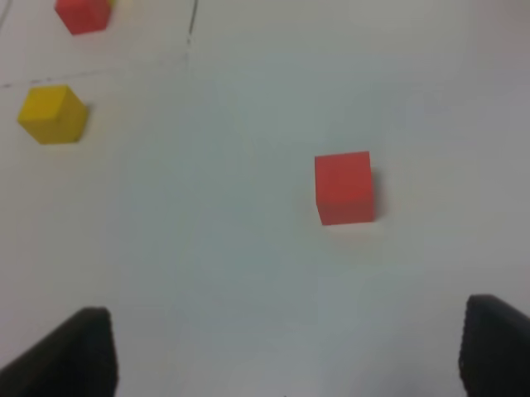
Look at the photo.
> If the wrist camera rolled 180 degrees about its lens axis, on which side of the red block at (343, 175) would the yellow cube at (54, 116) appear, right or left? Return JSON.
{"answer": "right"}
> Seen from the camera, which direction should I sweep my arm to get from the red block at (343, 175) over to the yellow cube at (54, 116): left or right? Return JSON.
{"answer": "left"}
